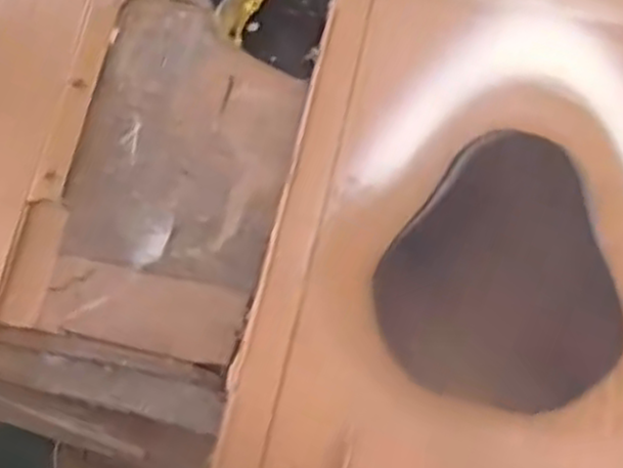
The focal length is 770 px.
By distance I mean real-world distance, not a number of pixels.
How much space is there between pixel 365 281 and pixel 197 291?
0.539 feet

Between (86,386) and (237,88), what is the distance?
336 mm

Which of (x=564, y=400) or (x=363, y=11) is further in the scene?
(x=363, y=11)

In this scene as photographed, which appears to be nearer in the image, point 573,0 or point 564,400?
point 564,400

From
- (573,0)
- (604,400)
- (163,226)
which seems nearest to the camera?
(604,400)

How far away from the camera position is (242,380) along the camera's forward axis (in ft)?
2.329

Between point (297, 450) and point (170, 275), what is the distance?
205 millimetres

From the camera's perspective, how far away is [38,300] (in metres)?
0.746

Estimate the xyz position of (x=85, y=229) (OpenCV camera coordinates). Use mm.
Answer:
(-223, -5, 766)

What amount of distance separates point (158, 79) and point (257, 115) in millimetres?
118

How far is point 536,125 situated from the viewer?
0.767 meters

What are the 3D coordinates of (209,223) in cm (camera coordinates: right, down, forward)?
(-10.2, -1.1, 76.9)

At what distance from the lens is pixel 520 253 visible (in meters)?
0.721

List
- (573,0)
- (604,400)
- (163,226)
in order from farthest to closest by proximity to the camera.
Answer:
(573,0), (163,226), (604,400)

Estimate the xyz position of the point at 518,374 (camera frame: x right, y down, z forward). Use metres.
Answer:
(0.189, 0.127, 0.707)

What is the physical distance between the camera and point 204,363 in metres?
0.736

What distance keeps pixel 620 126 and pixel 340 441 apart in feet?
1.443

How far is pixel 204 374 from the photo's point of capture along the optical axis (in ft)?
2.386

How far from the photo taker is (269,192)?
2.537 ft

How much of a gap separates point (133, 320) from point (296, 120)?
10.11 inches

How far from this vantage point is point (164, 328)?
0.749m

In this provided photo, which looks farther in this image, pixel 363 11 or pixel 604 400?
pixel 363 11

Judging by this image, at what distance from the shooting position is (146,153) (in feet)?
2.579
